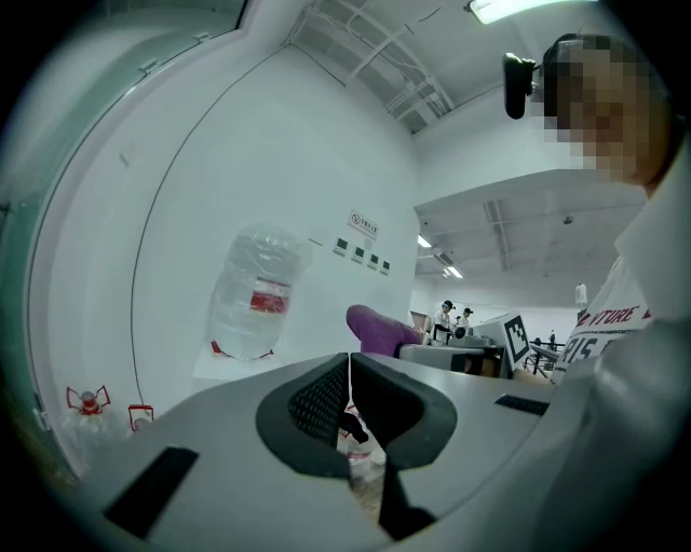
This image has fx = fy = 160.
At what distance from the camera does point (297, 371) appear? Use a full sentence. The z-distance from the camera to point (297, 371) is 78 millimetres.
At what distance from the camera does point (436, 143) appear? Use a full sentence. The z-distance from the camera to point (436, 143) is 1307 millimetres.
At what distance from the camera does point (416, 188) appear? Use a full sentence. The z-distance from the camera to point (416, 188) is 1375 millimetres.
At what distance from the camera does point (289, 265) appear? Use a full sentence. The z-distance from the camera to point (289, 265) is 483 millimetres.
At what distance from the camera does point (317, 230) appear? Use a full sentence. The z-distance from the camera to point (317, 230) is 795 millimetres.
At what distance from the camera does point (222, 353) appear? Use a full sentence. The z-distance from the camera to point (222, 353) is 428 millimetres.
